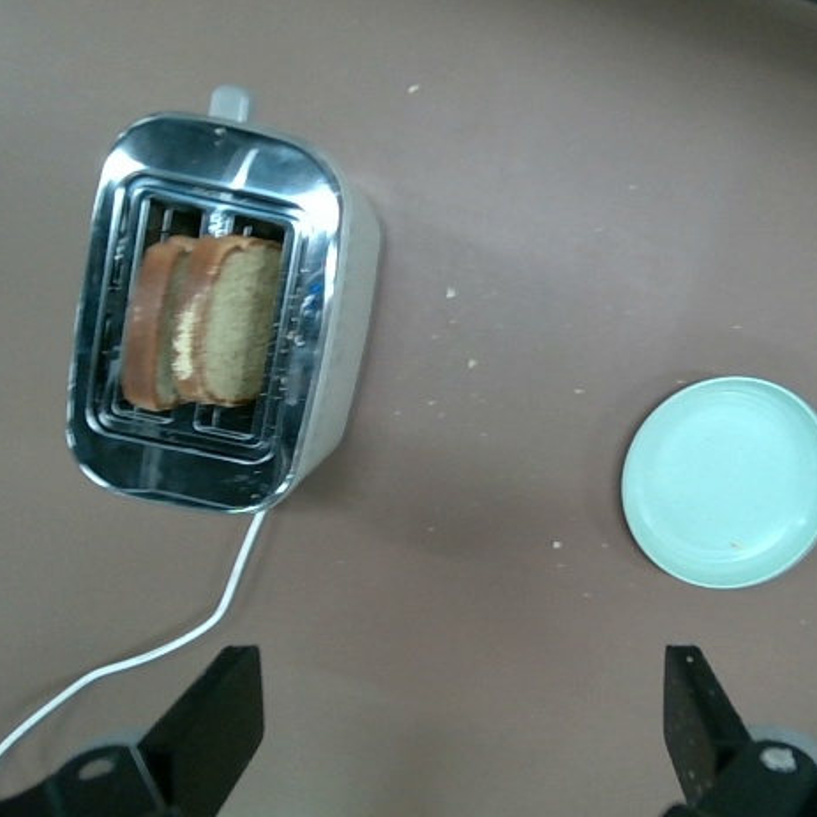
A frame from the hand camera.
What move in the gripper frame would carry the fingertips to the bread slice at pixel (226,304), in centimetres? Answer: left by 15.8 cm; up by 9.8 cm; forward by 25.0 cm
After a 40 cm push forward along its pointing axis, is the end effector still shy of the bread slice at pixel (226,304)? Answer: nope
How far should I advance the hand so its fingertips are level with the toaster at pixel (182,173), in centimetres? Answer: around 26.6 cm
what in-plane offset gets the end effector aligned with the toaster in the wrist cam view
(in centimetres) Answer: left by 18.9 cm; up by 17.8 cm
